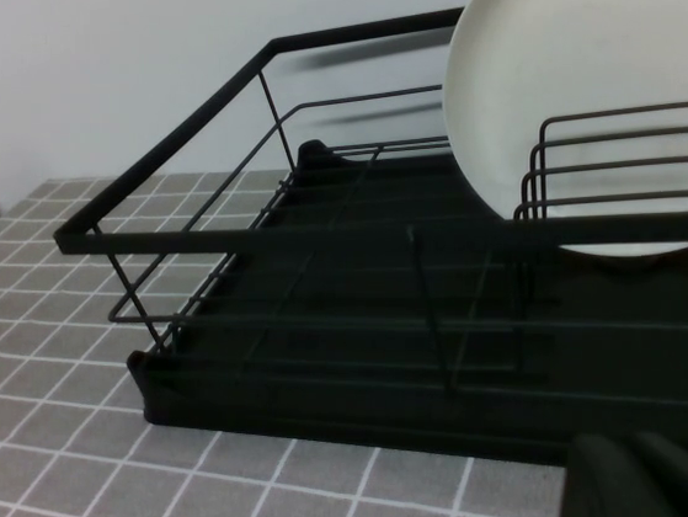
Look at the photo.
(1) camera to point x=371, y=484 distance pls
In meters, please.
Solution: 0.406
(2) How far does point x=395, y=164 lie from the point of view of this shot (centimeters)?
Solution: 70.7
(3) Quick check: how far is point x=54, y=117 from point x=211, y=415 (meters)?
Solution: 0.546
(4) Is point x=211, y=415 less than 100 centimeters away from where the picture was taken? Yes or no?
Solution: yes
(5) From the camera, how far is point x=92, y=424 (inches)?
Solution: 20.3
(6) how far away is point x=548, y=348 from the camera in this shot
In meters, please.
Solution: 0.439
